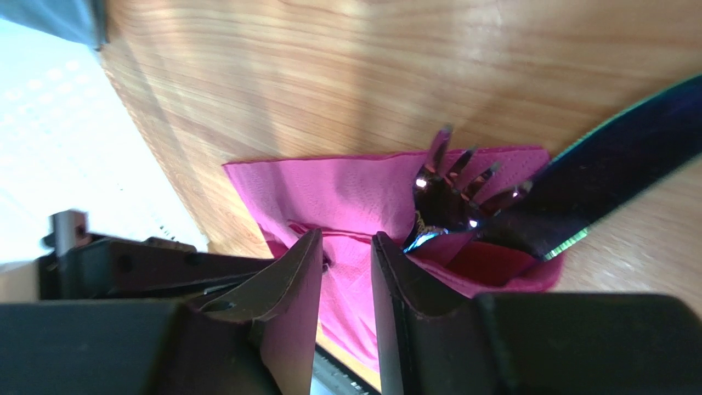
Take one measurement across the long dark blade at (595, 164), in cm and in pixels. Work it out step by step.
Physical size ≈ 1.8 cm
Endpoints: (579, 141), (623, 204)
Size in the image = √((623 - 579)² + (204 - 141)²) = 77 px
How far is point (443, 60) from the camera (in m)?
0.093
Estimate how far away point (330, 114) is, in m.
0.137
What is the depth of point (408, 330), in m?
0.059
